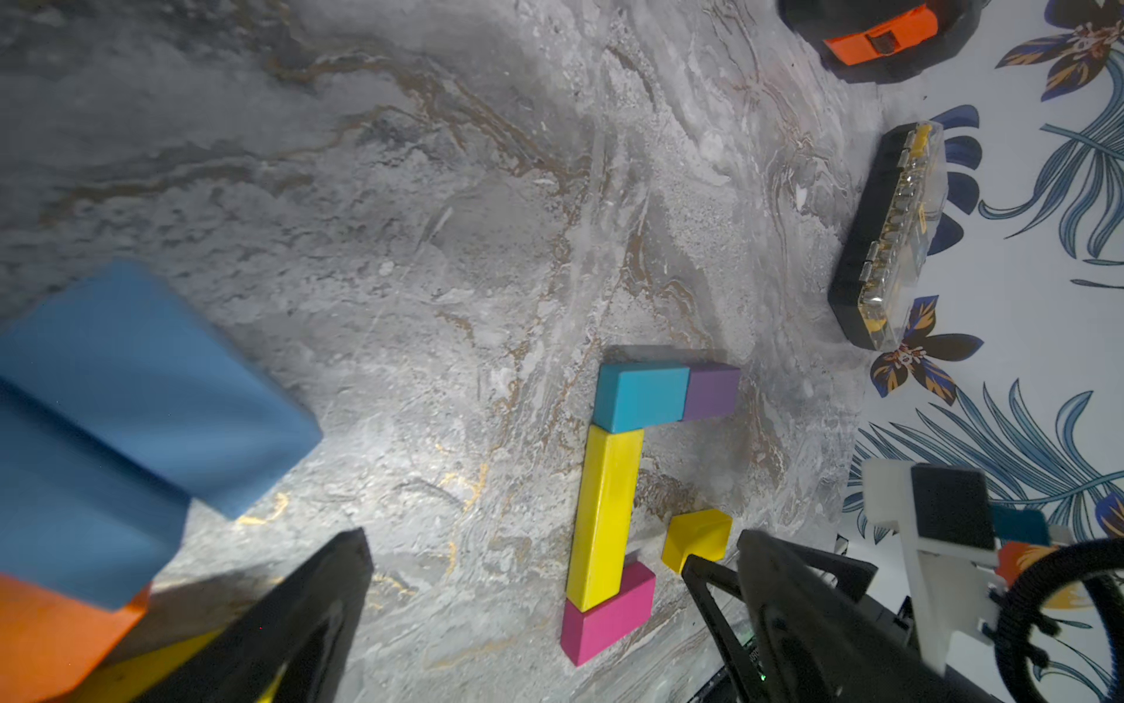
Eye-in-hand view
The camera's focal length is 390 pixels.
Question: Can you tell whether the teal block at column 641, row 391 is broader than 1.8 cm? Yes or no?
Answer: Yes

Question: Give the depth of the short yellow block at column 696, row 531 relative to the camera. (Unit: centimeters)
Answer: Estimated at 26.2 cm.

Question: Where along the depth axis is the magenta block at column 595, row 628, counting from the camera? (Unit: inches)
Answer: Roughly 8.2 in from the viewpoint.

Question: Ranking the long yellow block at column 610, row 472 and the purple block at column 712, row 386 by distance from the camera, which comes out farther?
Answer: I think the purple block.

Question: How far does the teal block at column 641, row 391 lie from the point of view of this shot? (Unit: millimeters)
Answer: It's 200 mm away.

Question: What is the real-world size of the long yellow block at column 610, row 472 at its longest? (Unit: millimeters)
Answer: Maybe 88 mm.

